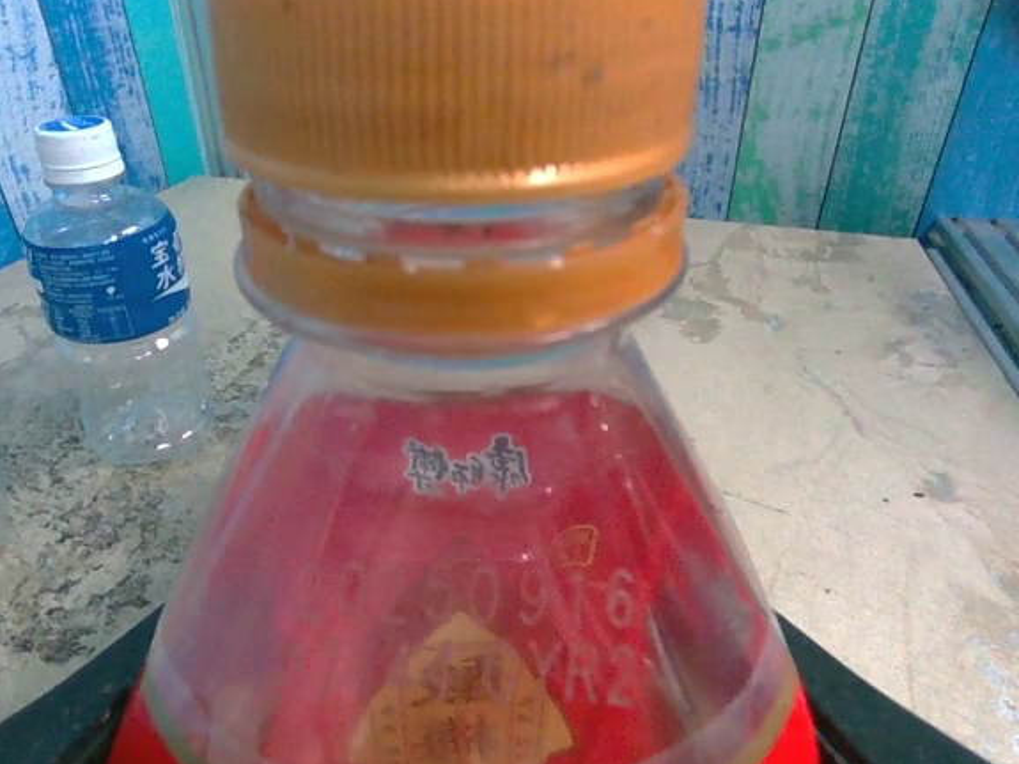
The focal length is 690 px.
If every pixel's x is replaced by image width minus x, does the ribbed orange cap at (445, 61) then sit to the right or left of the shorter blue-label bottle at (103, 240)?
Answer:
Left.
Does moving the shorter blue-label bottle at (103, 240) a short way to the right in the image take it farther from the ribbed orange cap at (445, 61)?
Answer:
No.
